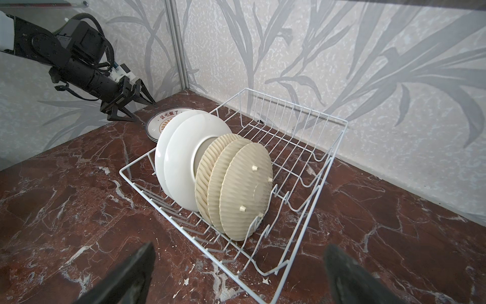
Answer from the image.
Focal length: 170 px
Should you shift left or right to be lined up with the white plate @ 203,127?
left
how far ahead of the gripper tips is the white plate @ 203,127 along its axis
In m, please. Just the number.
0.271
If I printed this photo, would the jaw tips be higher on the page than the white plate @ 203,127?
no
